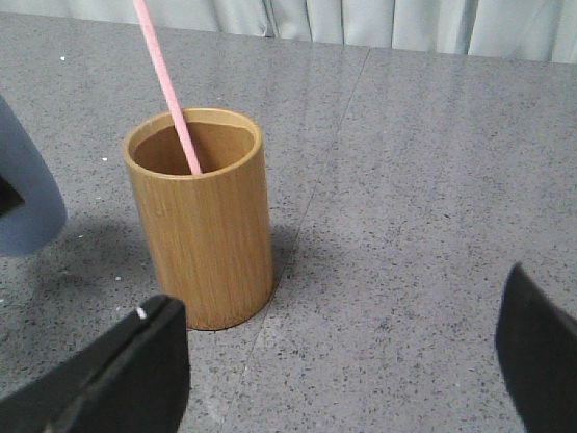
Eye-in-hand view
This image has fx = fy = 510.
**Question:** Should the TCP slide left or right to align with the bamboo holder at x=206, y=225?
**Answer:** Left

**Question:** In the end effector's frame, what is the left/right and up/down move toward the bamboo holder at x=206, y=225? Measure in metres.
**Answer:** 0.076 metres left and 0.055 metres down

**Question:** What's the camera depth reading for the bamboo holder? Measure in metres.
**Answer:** 0.300 metres

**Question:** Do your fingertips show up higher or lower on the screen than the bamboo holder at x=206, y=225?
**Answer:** Lower

